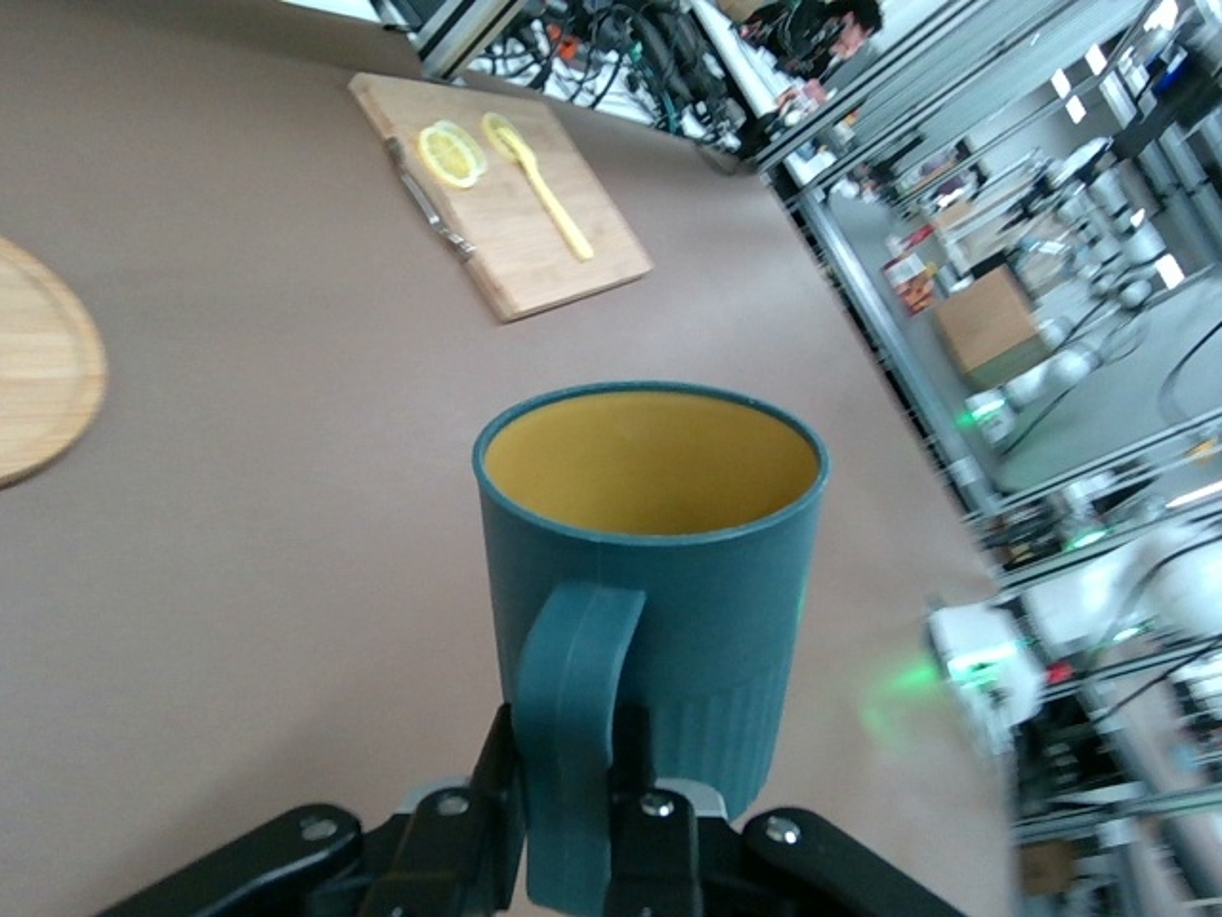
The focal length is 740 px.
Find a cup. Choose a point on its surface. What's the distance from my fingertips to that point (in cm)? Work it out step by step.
Where the fingertips would meet: at (570, 746), depth ≈ 16.4 cm
Cup: at (652, 507), depth ≈ 19.8 cm
Ahead = object depth − fingertip depth = 19.8 − 16.4 = 3.4 cm
Right of the fingertips ≈ 2.0 cm
Down from the fingertips ≈ -5.1 cm
Total distance = √(ahead² + right² + down²) = √(3.4² + 2.0² + (-5.1)²) = 6.4 cm
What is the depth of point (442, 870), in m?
0.097
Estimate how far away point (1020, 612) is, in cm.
110.7
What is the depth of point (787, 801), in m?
0.638
